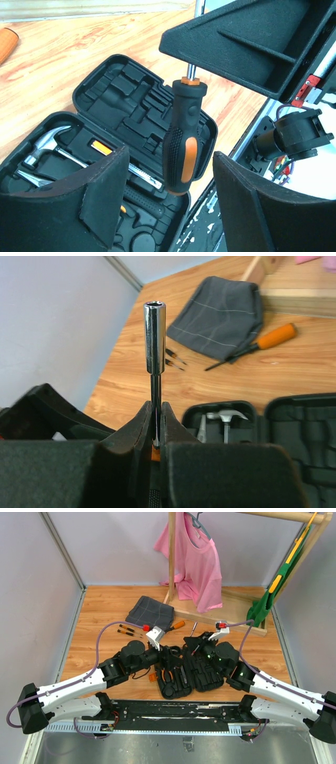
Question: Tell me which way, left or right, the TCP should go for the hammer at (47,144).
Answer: left

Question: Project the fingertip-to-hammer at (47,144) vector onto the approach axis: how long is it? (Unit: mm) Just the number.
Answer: 77

